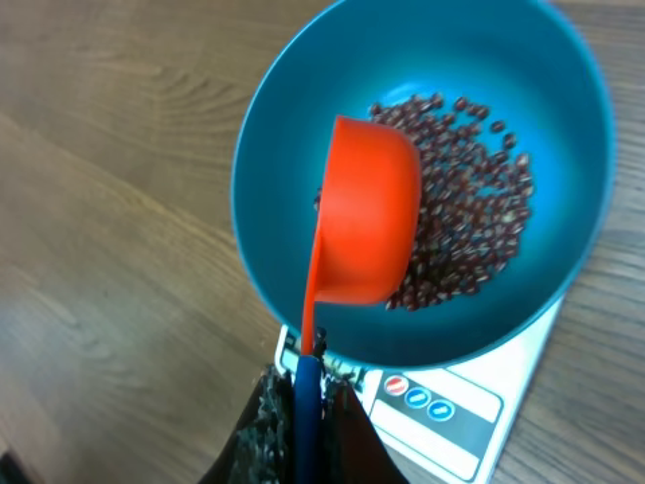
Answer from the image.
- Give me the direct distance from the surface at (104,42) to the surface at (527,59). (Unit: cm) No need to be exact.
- They're about 47 centimeters apart.
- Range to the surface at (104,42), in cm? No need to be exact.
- I'd estimate 49 centimeters.
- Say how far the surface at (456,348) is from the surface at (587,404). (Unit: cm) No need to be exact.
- Best guess: 11 centimeters.
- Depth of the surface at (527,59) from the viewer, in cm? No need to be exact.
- 18 centimeters, roughly.
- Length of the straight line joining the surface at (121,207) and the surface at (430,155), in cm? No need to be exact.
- I get 34 centimeters.
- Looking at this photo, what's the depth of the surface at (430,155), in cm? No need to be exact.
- Estimated at 23 centimeters.
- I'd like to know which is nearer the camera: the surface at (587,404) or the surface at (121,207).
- The surface at (587,404) is closest.
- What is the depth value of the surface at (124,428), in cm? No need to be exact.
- Estimated at 41 centimeters.
